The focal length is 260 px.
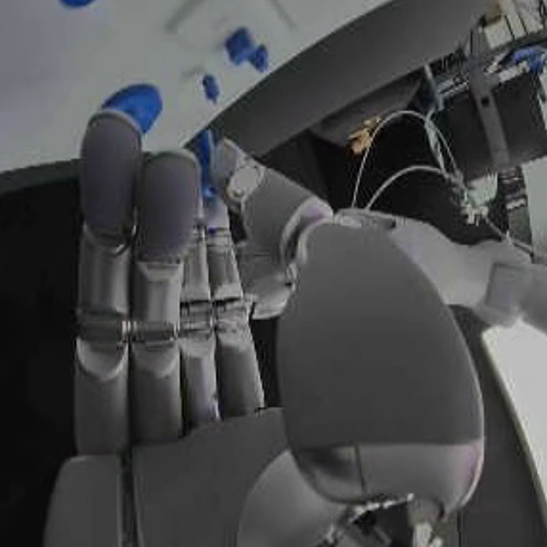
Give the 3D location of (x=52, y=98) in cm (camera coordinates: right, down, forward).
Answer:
(-15.8, -10.0, 12.4)

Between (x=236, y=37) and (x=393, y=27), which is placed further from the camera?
(x=393, y=27)

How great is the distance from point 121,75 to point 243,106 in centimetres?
23.3

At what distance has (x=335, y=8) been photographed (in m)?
0.193

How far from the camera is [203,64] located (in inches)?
7.83

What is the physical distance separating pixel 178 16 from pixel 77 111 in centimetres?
10.6

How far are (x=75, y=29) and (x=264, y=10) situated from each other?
14.1cm

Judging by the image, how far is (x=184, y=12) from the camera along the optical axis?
0.131 metres

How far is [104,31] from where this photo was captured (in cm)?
10.8

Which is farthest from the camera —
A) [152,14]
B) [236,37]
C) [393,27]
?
[393,27]

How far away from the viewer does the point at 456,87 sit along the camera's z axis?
881 millimetres

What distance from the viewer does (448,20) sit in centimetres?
27.4

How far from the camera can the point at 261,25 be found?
0.182m

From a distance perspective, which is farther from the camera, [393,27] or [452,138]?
[452,138]

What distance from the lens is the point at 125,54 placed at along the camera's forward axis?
136mm

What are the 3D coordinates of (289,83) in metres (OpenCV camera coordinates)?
(0.027, -0.236, 0.355)

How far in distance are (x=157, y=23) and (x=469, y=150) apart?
1.280 m

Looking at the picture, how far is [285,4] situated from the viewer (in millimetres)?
165

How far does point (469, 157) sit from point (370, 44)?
988 mm

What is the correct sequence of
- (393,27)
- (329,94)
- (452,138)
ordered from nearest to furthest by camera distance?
(393,27)
(329,94)
(452,138)

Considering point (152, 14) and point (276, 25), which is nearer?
point (152, 14)

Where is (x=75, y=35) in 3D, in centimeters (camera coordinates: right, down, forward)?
(-11.5, -11.1, 9.6)

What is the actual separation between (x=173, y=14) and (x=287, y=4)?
97mm
